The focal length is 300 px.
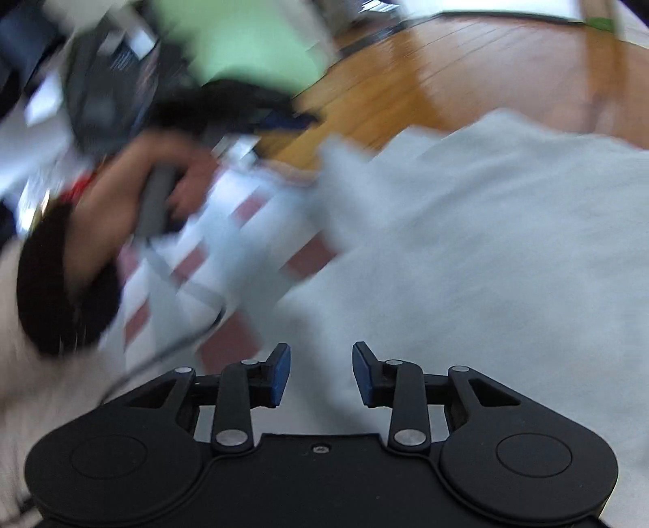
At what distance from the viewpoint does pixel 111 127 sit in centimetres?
49.3

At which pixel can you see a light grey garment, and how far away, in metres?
[479,228], 0.202 metres

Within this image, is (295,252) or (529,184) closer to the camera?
(529,184)

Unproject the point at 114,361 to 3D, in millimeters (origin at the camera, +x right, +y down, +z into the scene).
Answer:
(-294, 108, 357)

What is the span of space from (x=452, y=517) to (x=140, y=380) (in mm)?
368

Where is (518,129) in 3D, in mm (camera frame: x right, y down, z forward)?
(216, -169, 244)

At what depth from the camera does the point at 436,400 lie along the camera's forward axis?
0.09m

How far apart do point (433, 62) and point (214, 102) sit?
20.54 inches

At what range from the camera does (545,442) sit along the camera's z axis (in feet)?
0.15

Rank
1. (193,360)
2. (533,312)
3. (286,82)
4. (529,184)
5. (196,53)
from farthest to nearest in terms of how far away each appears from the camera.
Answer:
(286,82) → (196,53) → (193,360) → (529,184) → (533,312)

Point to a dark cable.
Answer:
(171, 350)

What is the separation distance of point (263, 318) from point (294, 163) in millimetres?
260

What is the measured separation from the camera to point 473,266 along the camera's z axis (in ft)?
0.62

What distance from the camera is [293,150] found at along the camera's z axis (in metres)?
0.45

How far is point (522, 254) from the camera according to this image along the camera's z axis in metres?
0.17

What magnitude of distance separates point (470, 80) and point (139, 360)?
0.63 m

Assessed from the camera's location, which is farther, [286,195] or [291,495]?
[286,195]

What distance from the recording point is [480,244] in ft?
0.64

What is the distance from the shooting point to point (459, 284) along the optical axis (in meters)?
0.19
